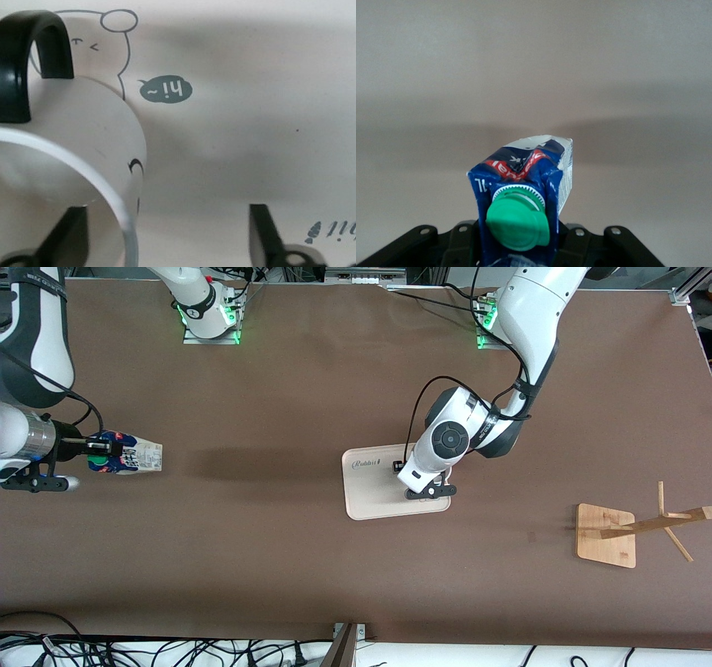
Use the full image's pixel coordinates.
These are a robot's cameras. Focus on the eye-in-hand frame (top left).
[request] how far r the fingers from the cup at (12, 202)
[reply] roughly 102 mm
